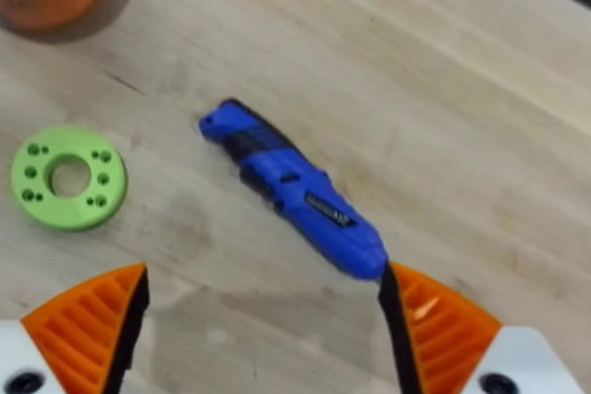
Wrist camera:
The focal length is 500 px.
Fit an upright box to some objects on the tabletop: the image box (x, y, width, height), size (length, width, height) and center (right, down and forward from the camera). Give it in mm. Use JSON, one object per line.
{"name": "green plastic disc", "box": [11, 126, 117, 103], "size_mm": [88, 84, 20], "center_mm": [-187, -15, 409]}
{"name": "blue utility knife", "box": [199, 99, 189, 181], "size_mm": [194, 49, 44], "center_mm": [0, -2, 440]}

